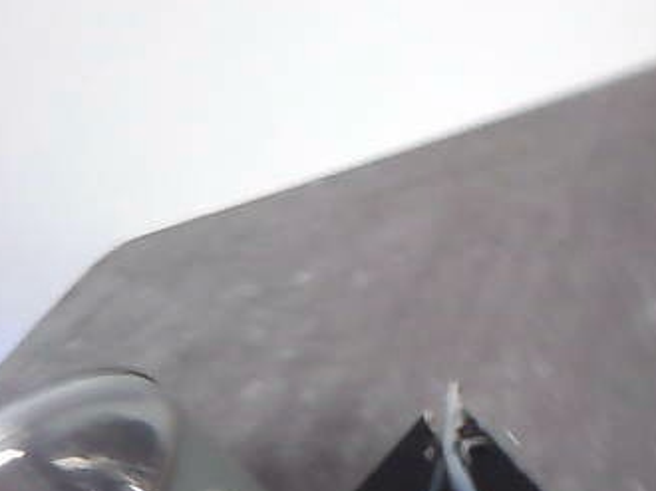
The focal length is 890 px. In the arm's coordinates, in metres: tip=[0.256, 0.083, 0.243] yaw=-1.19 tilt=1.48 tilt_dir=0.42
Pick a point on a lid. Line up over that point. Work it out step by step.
Lid: at (74, 456)
Spot straight below the gripper: below the picture
Error right in the picture ≈ -0.268 m
Error up in the picture ≈ 0.267 m
Picture right, in the arm's axes = (cos(yaw), sin(yaw)) = (cos(-1.19), sin(-1.19)) = (0.372, -0.928)
Picture up, in the arm's axes = (-sin(yaw), cos(yaw)) = (0.928, 0.372)
Move = error right * picture right + error up * picture up = -0.268 * (0.372, -0.928) + 0.267 * (0.928, 0.372) = (0.148, 0.348) m
Target = tip + move = (0.256, 0.083) + (0.148, 0.348) = (0.404, 0.431) m
Distance to move = sqrt(0.148^2 + 0.348^2) = 0.378 m
Already lined up (within 0.02 m)? 0.378 >= 0.02, so no
